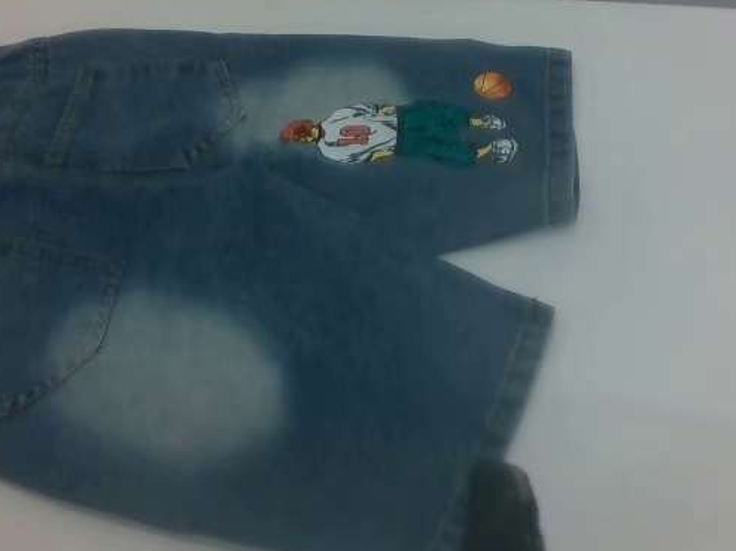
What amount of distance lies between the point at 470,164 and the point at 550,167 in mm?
53

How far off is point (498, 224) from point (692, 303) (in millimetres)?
125

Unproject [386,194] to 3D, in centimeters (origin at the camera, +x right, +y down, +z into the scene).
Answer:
(1.2, -5.3, 59.4)

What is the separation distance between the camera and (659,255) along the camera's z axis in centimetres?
54.4

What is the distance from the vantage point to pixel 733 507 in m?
0.440

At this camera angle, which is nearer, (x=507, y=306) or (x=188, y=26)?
(x=507, y=306)

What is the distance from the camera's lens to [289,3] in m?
0.760

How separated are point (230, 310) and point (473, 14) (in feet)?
1.103

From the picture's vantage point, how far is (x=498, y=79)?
2.168 feet

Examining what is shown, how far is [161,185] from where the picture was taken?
0.616 meters

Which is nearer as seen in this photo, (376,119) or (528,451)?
(528,451)

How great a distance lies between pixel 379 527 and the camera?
44.8 cm

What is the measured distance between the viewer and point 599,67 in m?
0.661

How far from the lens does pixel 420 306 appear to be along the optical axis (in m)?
0.534

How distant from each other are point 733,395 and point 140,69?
488 millimetres

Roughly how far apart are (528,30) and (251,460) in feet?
1.333

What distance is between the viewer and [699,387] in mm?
484

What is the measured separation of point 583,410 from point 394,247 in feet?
0.511

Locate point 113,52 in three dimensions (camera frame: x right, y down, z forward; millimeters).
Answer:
(-202, -177, 728)

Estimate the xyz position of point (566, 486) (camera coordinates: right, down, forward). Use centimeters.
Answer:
(10.0, 10.6, 45.6)

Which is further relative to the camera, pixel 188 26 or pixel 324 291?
pixel 188 26
